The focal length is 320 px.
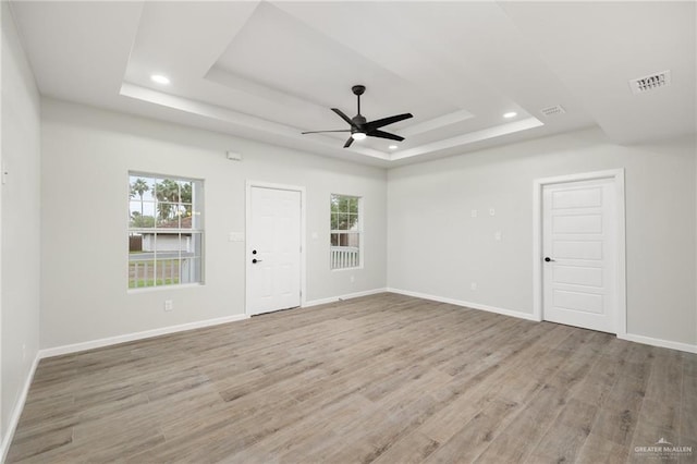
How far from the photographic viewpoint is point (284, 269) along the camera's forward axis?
521 cm

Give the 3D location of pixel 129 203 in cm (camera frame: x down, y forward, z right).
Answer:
(-35, 378, -263)

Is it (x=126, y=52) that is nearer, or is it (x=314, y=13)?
(x=314, y=13)

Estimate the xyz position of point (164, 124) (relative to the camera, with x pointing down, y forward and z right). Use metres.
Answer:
(-1.37, 4.02, -2.34)

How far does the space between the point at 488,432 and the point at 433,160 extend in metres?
4.80

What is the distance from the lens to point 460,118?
4355 mm

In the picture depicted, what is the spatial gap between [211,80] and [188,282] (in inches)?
104

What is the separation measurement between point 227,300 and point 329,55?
3449 mm

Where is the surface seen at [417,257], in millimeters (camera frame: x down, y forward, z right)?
(507, 6242, 1370)

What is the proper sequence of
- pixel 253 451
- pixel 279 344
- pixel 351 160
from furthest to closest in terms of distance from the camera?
pixel 351 160, pixel 279 344, pixel 253 451

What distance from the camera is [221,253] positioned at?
14.7 feet

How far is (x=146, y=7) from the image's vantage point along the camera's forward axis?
86.7 inches

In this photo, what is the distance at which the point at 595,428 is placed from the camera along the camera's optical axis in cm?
213

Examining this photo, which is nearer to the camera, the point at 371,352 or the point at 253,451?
the point at 253,451

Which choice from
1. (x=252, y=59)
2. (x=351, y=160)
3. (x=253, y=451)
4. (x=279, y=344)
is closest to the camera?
(x=253, y=451)

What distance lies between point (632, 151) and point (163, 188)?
5981mm

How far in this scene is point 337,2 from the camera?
2.03 meters

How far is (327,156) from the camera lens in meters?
5.75

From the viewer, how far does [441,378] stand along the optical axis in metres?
2.82

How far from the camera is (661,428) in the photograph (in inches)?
83.7

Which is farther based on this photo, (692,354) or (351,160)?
(351,160)

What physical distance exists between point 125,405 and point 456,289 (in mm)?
4848

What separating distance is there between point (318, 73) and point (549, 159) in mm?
3507
